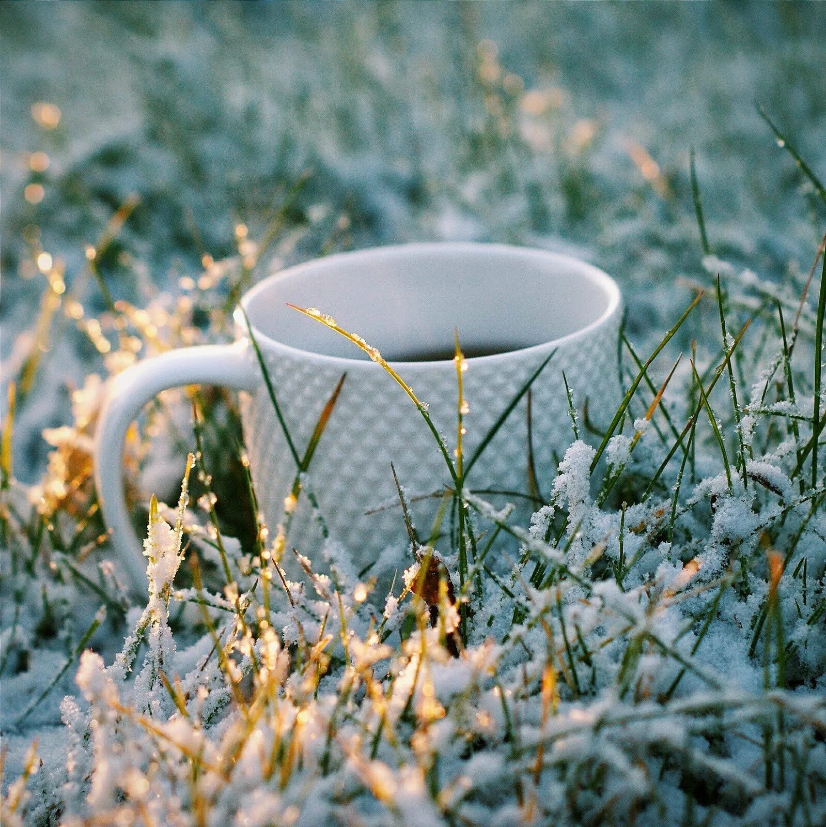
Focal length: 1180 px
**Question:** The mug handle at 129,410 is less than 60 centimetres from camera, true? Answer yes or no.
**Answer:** yes

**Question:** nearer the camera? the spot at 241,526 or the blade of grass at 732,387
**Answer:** the blade of grass at 732,387

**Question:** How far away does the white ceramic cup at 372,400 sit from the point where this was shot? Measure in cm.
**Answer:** 25.0 centimetres

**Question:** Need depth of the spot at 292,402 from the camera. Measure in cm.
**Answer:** 26.0 centimetres

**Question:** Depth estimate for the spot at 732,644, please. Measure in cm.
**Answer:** 22.8 centimetres

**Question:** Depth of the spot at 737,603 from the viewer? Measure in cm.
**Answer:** 23.3 centimetres

